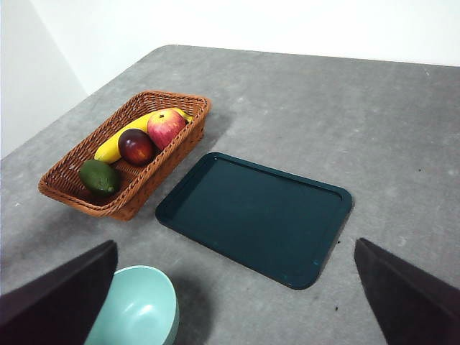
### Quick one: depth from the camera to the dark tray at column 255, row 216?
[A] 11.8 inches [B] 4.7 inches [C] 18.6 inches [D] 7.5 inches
[C]

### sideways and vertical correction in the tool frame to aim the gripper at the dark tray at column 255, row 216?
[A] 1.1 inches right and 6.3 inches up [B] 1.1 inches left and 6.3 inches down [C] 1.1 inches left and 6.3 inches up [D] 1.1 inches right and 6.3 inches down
[D]

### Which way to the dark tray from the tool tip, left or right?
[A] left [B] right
[B]

